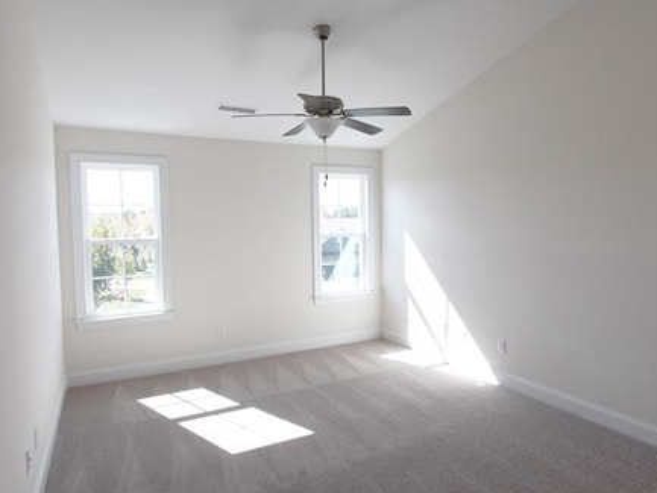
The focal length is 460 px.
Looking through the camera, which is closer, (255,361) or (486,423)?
(486,423)

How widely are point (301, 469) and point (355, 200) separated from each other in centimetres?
374

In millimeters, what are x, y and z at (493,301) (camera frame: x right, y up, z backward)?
(1564, -516, -4253)

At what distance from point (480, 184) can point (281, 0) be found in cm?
245

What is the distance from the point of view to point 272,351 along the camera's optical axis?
545 centimetres

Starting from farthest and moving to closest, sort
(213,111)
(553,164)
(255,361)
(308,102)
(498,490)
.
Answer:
(255,361), (213,111), (553,164), (308,102), (498,490)

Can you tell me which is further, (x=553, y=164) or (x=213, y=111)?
(x=213, y=111)

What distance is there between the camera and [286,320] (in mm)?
5565

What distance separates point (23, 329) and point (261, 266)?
122 inches

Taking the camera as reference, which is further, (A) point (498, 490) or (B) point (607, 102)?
(B) point (607, 102)

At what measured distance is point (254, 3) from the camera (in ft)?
9.88

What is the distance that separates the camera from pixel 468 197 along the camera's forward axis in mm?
4517

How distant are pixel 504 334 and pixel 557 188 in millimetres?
1405

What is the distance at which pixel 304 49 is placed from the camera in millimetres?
3585

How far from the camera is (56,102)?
3.97 m

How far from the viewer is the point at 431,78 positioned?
4241mm

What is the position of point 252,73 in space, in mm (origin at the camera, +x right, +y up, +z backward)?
(-619, 1426, -3836)

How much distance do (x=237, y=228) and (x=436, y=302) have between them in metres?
2.38

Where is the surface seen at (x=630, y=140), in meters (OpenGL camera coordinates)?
(2.13, 0.75, -3.13)

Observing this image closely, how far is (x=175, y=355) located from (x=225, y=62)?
302cm

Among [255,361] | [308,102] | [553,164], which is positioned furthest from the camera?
[255,361]

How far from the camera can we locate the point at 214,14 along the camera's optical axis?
308cm

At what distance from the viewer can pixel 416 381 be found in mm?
4430
